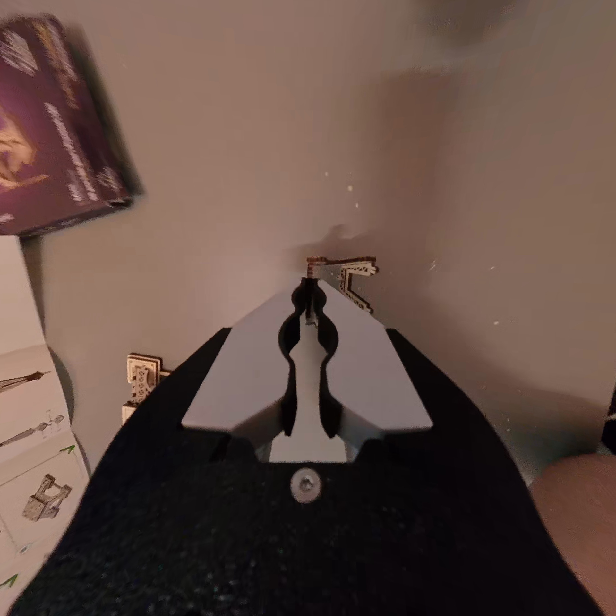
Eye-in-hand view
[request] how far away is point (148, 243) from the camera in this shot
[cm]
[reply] Around 18.0 cm.
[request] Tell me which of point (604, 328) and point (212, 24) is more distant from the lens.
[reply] Probably point (604, 328).
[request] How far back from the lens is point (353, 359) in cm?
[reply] Looks like 8.3 cm.
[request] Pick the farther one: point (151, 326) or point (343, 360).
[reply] Point (151, 326).
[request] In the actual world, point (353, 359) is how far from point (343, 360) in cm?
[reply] ~0.3 cm
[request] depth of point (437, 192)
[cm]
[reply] 16.5 cm, roughly.
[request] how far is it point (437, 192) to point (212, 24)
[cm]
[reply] 16.0 cm
